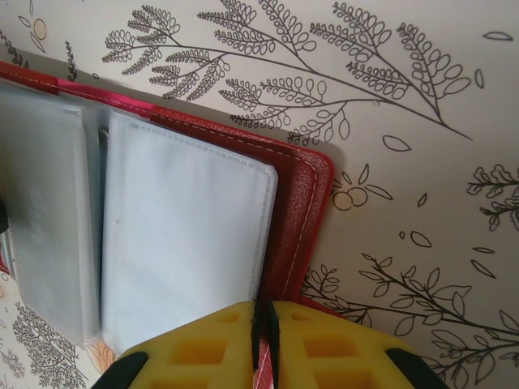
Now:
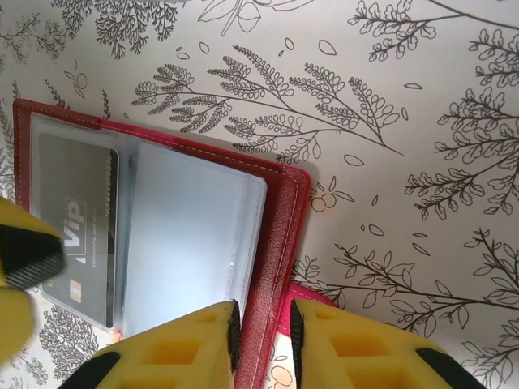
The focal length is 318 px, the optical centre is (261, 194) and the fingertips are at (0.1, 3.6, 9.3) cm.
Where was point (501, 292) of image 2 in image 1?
out of view
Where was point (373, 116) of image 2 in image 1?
[430, 81]
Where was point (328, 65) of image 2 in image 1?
[368, 4]
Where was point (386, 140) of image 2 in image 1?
[446, 117]
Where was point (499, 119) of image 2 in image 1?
out of view
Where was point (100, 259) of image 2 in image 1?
[71, 261]
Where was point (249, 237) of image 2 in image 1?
[254, 241]
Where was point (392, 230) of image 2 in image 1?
[444, 241]
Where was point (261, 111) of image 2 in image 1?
[269, 72]
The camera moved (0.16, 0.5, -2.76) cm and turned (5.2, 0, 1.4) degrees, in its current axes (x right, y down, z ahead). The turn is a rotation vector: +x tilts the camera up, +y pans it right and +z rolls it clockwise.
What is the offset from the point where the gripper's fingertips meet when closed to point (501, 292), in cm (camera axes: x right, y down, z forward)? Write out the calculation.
Match in image 1: out of view, so can't triangulate
Depth by eye ≈ 8.9 cm
Right of the camera = (x - centre x) * depth / focal length = (501 - 261) * 8.9 / 318 = 6.7 cm
Down from the camera = (y - centre y) * depth / focal length = (292 - 194) * 8.9 / 318 = 2.7 cm
From the fingertips = (right, down, depth) - fingertips = (6.7, 2.7, 8.9) - (0.1, 3.6, 9.3) = (6.6, -0.9, -0.4) cm
Between the fingers? no
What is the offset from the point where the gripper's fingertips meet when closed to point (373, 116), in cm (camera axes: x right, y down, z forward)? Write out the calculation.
Match in image 1: (430, 81)
Lens distortion: small
Corrected for the turn = (430, 81) rotated by (-5.2, 0, -1.4) degrees = (423, 109)
Disparity in x = 423 - 373 = 50 px
Pixels from centre = 423 - 261 = 162 px
Depth = (focal length * move right - pixels from centre * move ahead) / disparity = (318 * 0.16 - 162 * (-2.76)) / 50 = (50.88 - (-447.12)) / 50 = 498 / 50 = 10.0 cm
Right of the camera = (x - centre x) * depth / focal length = (373 - 261) * 10.0 / 318 = 3.5 cm
Down from the camera = (y - centre y) * depth / focal length = (116 - 194) * 10.0 / 318 = -2.5 cm
From the fingertips = (right, down, depth) - fingertips = (3.5, -2.5, 10.0) - (0.1, 3.6, 9.3) = (3.4, -6.1, 0.7) cm
Between the fingers? no
